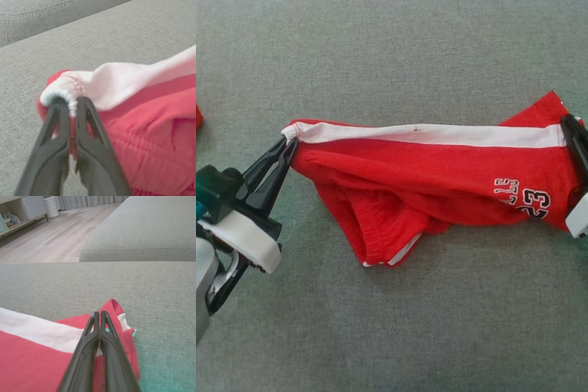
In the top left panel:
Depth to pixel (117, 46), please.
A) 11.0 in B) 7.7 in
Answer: A
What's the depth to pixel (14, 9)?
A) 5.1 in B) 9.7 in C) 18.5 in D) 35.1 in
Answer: C
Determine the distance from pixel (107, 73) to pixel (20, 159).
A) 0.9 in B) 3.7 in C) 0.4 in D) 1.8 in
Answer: B
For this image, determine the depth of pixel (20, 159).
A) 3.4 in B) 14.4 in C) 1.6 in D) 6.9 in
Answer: D
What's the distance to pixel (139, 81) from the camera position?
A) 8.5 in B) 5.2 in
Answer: B
